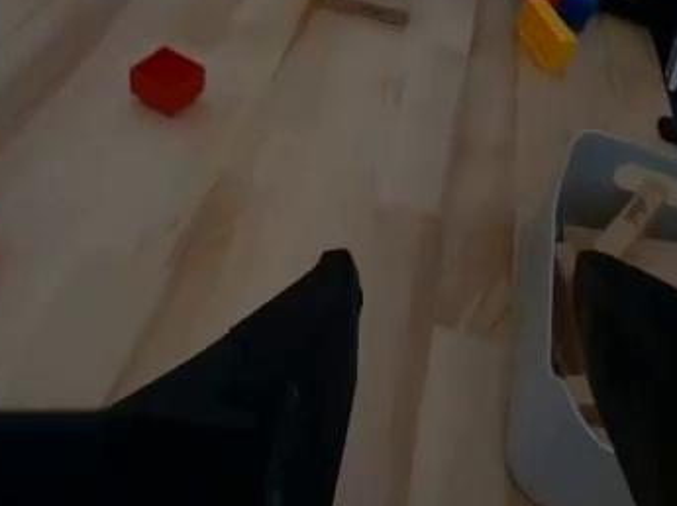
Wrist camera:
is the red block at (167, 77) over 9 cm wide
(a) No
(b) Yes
a
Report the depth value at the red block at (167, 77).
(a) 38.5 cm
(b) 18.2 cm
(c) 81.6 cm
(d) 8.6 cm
a
